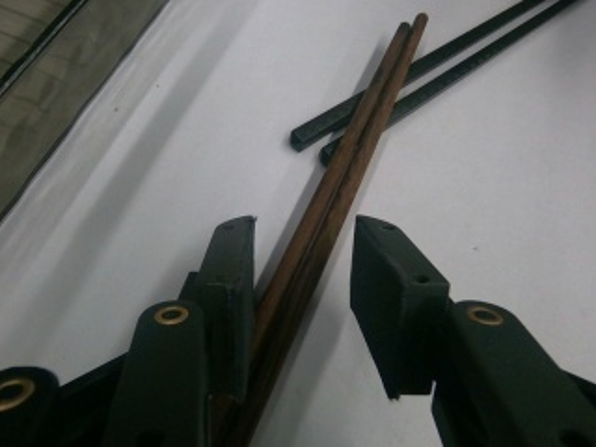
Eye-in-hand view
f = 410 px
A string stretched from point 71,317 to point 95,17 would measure 8.6 cm.
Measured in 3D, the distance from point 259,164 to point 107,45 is 6.2 cm.
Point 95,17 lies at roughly 11.4 cm from the camera.
